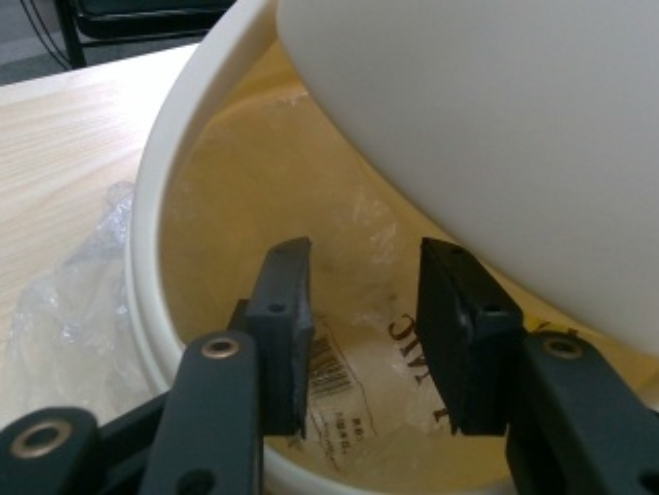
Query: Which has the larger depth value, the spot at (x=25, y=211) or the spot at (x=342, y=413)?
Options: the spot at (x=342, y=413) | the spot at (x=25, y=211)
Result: the spot at (x=25, y=211)
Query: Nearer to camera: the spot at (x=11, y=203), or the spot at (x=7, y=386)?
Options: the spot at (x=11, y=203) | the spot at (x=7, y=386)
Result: the spot at (x=7, y=386)
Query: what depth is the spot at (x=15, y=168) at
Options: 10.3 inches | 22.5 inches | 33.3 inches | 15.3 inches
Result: 10.3 inches
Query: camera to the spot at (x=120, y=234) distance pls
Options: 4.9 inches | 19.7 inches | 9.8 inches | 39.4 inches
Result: 9.8 inches
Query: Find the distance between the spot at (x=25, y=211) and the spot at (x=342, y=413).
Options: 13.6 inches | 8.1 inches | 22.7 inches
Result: 8.1 inches
